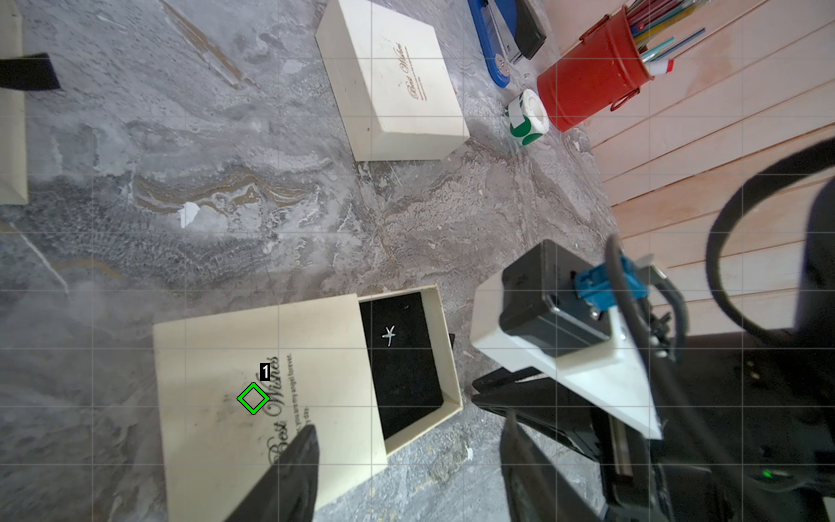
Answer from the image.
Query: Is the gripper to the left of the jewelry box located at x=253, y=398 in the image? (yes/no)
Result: No.
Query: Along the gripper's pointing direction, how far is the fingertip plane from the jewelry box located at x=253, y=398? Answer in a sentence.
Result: Along the gripper's pointing direction, the jewelry box located at x=253, y=398 lies ahead of the fingertips by 1.5 cm.
